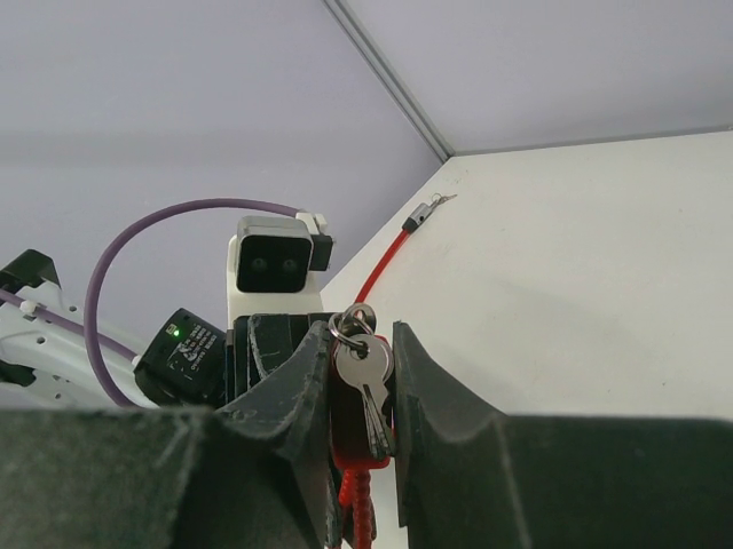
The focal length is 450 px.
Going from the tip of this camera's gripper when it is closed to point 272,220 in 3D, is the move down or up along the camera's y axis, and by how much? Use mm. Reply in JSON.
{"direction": "up", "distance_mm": 52}

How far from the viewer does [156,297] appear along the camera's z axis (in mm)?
860

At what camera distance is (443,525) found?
0.060 metres

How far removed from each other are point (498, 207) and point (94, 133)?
27.34 inches

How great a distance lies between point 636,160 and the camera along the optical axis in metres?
0.535

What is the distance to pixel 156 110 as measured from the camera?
0.795 m

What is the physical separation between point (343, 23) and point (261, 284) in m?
0.797

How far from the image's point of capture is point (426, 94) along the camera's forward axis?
89.7 centimetres

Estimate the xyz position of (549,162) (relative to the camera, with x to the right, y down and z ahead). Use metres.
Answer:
(0.273, -0.174, 0.670)

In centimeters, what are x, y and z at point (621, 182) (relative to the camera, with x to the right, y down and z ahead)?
(30.0, -11.3, 52.3)

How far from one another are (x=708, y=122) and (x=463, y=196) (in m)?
0.355

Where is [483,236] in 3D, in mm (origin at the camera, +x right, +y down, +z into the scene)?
(166, -60, 641)

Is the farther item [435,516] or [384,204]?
[384,204]

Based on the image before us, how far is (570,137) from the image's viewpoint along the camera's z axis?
69.0cm

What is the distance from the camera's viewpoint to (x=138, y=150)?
31.40 inches

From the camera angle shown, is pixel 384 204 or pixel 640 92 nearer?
pixel 640 92

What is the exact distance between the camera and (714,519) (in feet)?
0.098

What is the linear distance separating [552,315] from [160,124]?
73.6 cm

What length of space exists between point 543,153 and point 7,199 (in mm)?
884

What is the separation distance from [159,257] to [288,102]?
1.288 feet

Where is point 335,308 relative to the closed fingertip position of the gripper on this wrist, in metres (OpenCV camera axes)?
(-0.058, 0.037, 0.649)

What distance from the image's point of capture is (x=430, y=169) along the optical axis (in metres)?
1.025

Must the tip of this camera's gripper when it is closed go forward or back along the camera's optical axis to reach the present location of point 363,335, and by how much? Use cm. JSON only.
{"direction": "back", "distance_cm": 2.4}

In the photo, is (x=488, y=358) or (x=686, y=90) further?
(x=686, y=90)

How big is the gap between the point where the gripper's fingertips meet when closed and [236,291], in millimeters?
138

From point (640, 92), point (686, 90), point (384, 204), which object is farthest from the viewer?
point (384, 204)

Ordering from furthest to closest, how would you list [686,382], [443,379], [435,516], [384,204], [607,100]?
1. [384,204]
2. [607,100]
3. [686,382]
4. [443,379]
5. [435,516]
